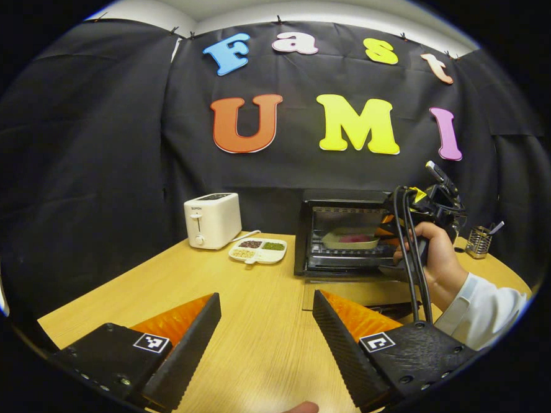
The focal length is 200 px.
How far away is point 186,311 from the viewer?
0.10 m

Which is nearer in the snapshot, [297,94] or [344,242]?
[344,242]

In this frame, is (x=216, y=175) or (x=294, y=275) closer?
(x=294, y=275)

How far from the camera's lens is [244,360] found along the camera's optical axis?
0.19 meters

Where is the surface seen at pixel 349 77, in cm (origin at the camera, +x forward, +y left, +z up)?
(67.9, -34.4, 67.0)

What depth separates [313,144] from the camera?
0.73 meters

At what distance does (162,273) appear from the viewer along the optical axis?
0.40 meters

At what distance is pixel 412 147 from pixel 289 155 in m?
0.55

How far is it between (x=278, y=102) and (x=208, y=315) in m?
0.85

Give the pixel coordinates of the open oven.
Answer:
(349,235)

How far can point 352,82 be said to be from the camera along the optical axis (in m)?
0.68

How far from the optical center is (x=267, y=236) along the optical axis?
2.379ft

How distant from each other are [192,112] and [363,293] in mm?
960

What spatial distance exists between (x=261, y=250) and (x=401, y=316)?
404 millimetres

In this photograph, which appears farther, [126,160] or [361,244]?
[126,160]

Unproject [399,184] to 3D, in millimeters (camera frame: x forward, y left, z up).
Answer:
(714, -524, 108)

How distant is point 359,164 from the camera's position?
0.72 meters

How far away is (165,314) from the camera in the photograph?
0.10m

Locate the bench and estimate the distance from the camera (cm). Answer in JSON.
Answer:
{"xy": [259, 350], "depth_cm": 20.9}
